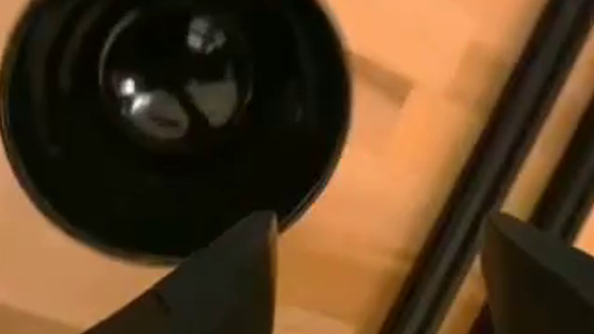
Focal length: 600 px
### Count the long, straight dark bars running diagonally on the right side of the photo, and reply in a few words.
Two dark bars

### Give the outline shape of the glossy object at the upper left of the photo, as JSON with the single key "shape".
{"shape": "round"}

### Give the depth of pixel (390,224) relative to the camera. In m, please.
0.323

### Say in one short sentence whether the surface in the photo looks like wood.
Yes, the surface looks like light-coloured wood.

